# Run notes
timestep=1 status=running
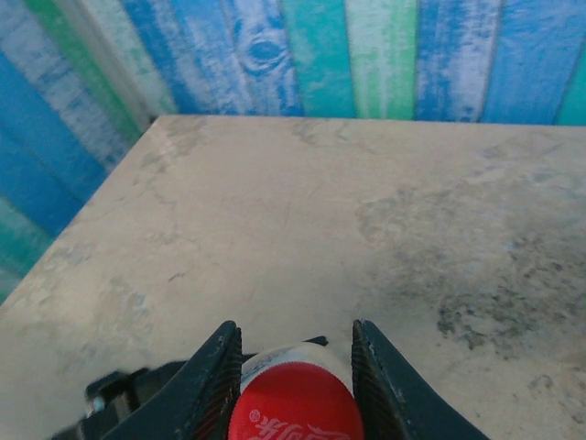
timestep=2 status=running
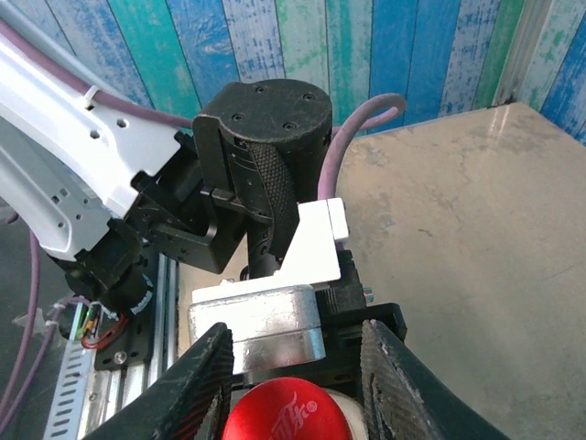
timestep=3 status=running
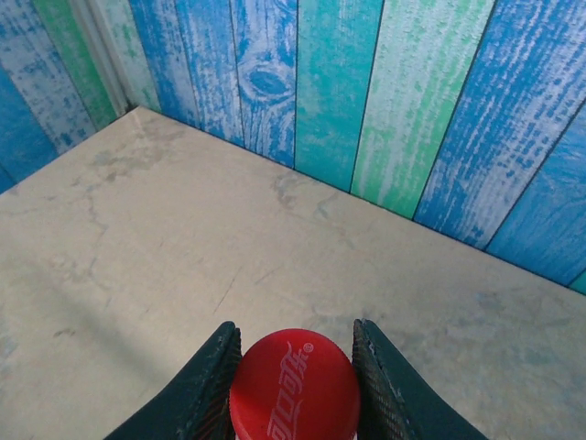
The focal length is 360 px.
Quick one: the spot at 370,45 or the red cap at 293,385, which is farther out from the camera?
spot at 370,45
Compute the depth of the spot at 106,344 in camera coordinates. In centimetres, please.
36.3
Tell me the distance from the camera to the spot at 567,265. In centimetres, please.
40.0
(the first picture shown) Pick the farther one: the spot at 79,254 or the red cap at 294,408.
spot at 79,254
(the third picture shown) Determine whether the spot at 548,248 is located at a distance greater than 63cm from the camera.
Nope
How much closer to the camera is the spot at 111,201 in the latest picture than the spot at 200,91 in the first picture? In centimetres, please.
19.6
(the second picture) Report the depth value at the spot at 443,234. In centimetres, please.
52.3
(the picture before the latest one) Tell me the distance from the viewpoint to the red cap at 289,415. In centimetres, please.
7.7
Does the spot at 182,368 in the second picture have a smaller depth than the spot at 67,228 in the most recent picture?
Yep
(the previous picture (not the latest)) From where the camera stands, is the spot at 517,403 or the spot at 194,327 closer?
spot at 194,327
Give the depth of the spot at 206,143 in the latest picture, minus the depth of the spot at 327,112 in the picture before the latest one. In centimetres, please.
39.9
